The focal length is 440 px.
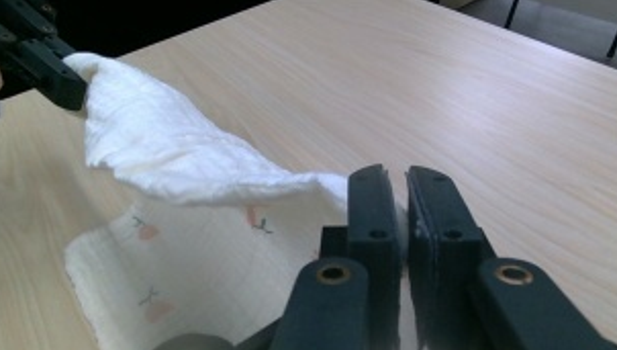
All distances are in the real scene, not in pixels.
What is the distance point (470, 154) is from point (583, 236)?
0.110 metres

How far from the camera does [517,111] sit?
0.396 m

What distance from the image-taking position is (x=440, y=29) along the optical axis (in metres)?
0.531

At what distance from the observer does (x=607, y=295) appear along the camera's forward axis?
0.829 ft

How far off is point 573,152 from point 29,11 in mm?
399

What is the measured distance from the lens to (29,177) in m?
0.425

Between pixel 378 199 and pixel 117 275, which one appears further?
pixel 117 275

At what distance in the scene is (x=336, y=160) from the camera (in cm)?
38.1

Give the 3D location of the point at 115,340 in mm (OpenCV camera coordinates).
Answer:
(-118, 102, 285)

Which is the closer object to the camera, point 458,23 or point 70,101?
point 70,101

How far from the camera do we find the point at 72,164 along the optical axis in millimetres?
428

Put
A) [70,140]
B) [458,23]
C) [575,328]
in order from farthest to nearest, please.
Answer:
[458,23] → [70,140] → [575,328]

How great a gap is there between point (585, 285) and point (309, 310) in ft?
0.880

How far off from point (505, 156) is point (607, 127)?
10.1cm

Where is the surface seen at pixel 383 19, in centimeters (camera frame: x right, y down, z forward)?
(9.8, -20.3, 57.2)

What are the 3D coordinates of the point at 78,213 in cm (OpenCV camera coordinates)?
(-18.4, 3.1, 37.8)

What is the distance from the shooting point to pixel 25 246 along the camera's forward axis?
0.359 m

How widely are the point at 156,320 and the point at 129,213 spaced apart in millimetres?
107

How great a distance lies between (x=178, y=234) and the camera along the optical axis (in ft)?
1.086

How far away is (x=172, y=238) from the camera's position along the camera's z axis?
0.330 metres

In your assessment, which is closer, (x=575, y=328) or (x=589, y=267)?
(x=575, y=328)

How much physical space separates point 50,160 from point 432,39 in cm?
42.1

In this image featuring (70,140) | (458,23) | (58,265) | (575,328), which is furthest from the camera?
(458,23)
